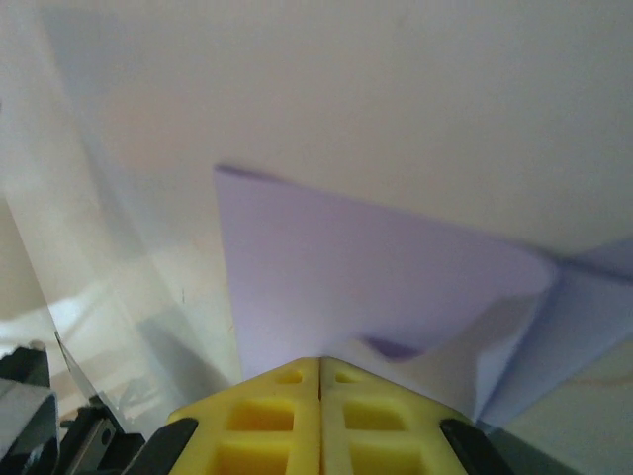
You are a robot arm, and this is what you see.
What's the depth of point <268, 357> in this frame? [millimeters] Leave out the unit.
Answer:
115
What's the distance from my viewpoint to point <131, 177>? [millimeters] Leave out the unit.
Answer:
152
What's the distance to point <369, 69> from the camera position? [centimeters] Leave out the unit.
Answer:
6.0
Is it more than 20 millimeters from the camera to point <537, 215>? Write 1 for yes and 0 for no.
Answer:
1
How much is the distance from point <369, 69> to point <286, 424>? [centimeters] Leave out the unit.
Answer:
6.4
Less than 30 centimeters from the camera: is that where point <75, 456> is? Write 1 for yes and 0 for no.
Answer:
1
